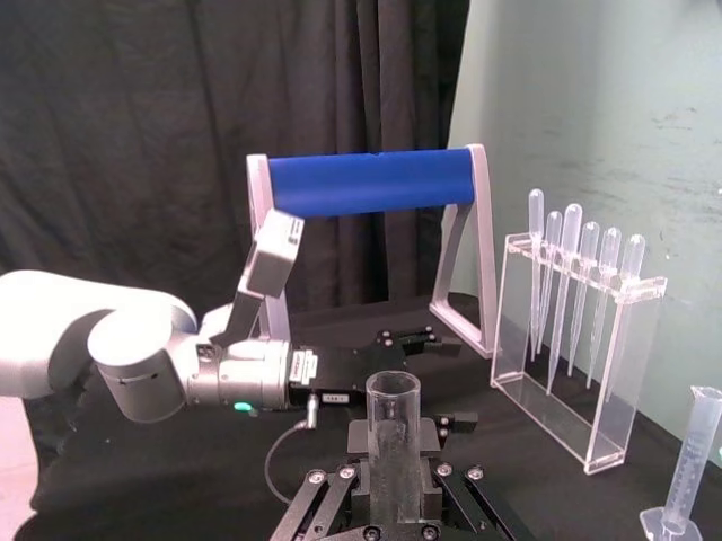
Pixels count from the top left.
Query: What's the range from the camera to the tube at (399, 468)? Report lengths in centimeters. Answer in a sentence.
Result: The distance from the camera to the tube at (399, 468) is 14.2 cm.
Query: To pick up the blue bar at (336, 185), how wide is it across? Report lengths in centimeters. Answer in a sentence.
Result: The breadth of the blue bar at (336, 185) is about 7.0 cm.
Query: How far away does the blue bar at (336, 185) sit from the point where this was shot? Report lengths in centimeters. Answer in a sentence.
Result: From the lens, the blue bar at (336, 185) is about 52.7 cm away.
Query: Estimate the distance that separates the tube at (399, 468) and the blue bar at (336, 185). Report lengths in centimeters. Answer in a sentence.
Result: Measured in 3D, the distance from the tube at (399, 468) to the blue bar at (336, 185) is 42.3 cm.
